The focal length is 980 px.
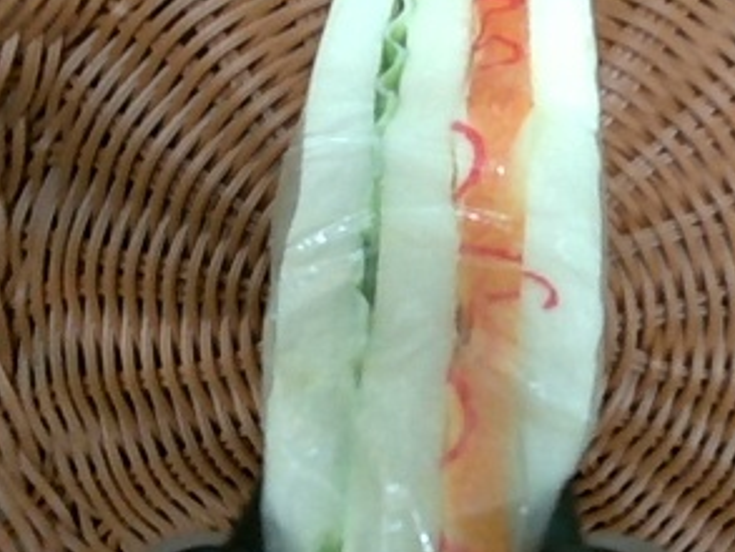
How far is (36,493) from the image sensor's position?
0.835ft

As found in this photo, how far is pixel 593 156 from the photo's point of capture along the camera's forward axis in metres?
0.145

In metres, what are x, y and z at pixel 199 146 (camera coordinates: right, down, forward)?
(-0.039, -0.031, 0.234)

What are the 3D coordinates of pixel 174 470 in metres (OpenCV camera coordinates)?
(-0.046, 0.047, 0.251)

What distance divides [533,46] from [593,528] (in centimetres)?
14.1

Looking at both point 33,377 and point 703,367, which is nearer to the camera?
point 703,367

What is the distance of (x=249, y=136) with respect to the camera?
23.0 cm

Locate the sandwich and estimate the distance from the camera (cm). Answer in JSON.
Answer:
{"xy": [445, 322], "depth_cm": 14.0}

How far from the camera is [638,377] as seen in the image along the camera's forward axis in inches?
9.22

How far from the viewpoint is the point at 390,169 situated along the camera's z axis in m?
0.147

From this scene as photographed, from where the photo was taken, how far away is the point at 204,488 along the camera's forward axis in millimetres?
251

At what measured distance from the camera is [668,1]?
8.33 inches

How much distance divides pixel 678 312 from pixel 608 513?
0.054 meters

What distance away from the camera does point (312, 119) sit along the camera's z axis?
153 mm

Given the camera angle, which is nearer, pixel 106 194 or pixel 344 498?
pixel 344 498

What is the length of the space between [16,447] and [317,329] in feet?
0.447

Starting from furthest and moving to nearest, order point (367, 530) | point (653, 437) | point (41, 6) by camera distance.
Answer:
point (653, 437), point (41, 6), point (367, 530)

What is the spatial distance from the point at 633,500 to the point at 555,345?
12.0 cm
